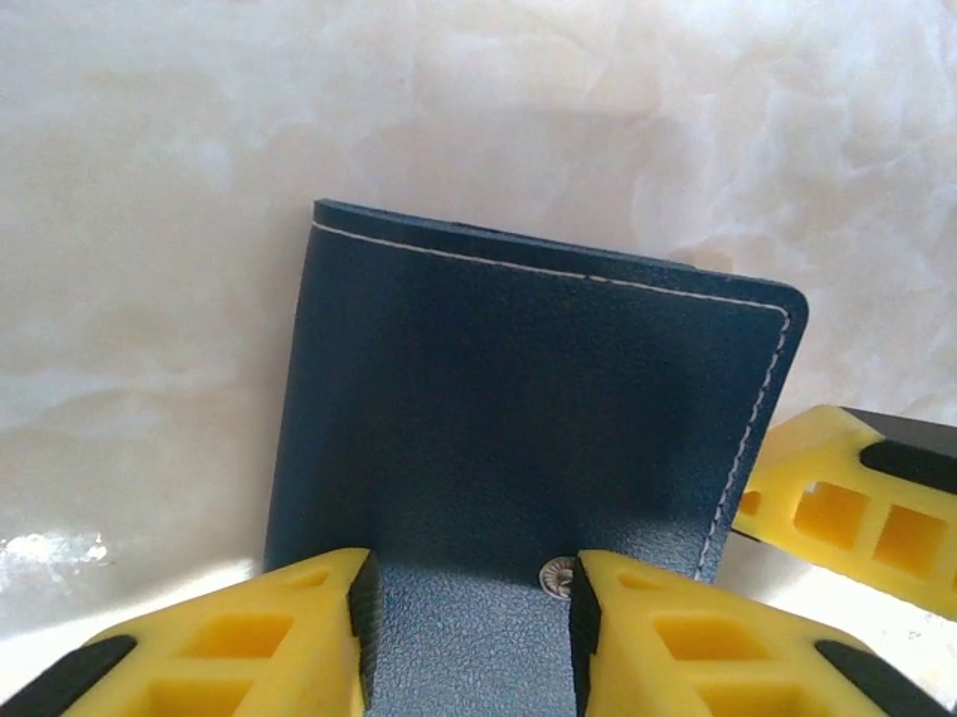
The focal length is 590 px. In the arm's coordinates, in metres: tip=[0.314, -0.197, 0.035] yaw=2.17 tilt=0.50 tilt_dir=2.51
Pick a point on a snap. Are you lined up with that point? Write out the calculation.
Snap: at (557, 575)
Spot straight below the gripper: (473, 578)
Offset right in the picture ≈ 0.012 m
Offset up in the picture ≈ -0.001 m
Picture right, in the arm's axes = (cos(yaw), sin(yaw)) = (cos(2.17), sin(2.17)) = (-0.564, 0.826)
Picture up, in the arm's axes = (-sin(yaw), cos(yaw)) = (-0.826, -0.564)
Move = offset right × picture right + offset up × picture up = 0.012 × (-0.564, 0.826) + (-0.001) × (-0.826, -0.564) = (-0.006, 0.010) m
Target = tip + move = (0.314, -0.197) + (-0.006, 0.010) = (0.308, -0.187) m
Length of the move = √((-0.006)² + 0.010²) = 0.012 m
Lined up (within 0.02 m)? 0.012 < 0.02, so yes
